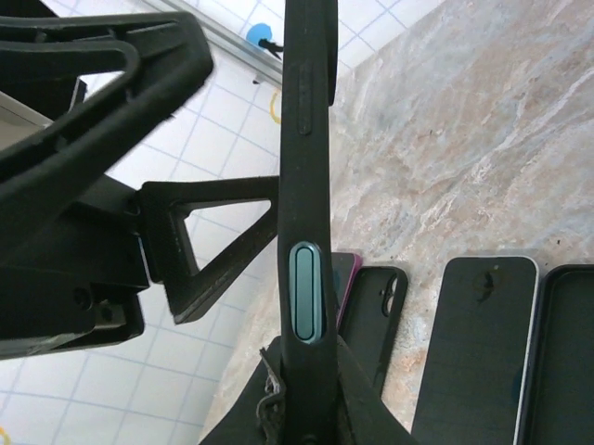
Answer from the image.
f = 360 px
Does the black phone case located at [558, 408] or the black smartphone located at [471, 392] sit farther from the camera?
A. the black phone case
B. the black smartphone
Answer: B. the black smartphone
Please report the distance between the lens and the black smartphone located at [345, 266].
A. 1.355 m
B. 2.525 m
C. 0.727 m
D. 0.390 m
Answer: D. 0.390 m
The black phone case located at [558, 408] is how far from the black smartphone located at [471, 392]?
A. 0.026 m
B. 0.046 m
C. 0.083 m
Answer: B. 0.046 m
